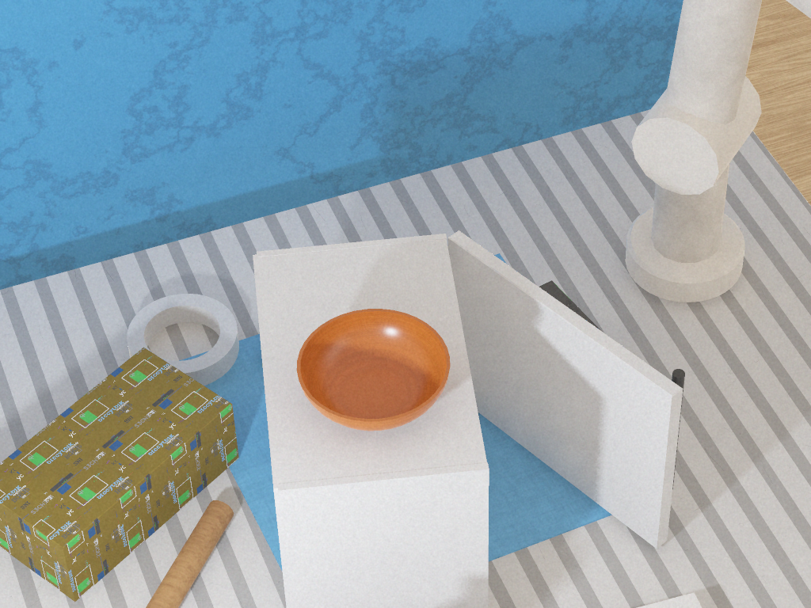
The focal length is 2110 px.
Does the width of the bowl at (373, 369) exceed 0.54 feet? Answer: No
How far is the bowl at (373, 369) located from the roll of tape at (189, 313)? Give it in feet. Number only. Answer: 1.3
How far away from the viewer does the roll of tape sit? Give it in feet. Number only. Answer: 7.0
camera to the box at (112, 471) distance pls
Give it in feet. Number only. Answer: 6.2
